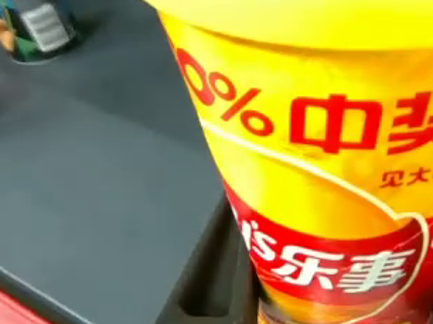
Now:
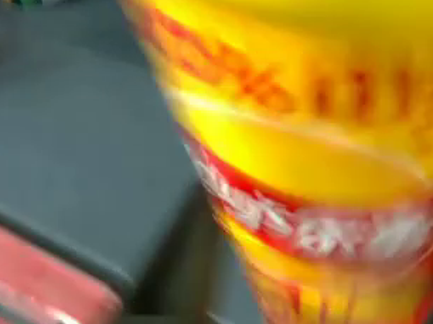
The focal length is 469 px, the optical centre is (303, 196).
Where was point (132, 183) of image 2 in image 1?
[112, 236]
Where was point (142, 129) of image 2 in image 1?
[126, 182]
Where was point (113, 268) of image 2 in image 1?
[87, 322]
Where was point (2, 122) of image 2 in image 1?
out of view
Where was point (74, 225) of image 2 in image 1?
[53, 279]
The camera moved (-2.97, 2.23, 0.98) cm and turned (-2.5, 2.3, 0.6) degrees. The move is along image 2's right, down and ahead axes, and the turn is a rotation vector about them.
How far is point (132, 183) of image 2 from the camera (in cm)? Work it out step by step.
Same point in image 1: (112, 236)
Lens distortion: small
With the camera's turn undone = (112, 236) rotated by (2.5, -2.3, -0.6) degrees = (91, 218)
Parallax in x = 91 - 132 = -41 px
Pixels from centre = 91 - 303 = -212 px
Depth = (focal length * move right - pixels from centre * move ahead) / parallax = (469 * (-2.97) - (-212) * 0.98) / (-41) = (-1392.93 - (-207.76)) / (-41) = -1185.17 / (-41) = 28.9 cm
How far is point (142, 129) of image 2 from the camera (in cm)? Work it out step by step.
Same point in image 1: (126, 182)
Lens distortion: small
With the camera's turn undone = (126, 182) rotated by (2.5, -2.3, -0.6) degrees = (103, 163)
Parallax in x = 103 - 142 = -39 px
Pixels from centre = 103 - 303 = -200 px
Depth = (focal length * move right - pixels from centre * move ahead) / parallax = (469 * (-2.97) - (-200) * 0.98) / (-39) = (-1392.93 - (-196)) / (-39) = -1196.93 / (-39) = 30.7 cm
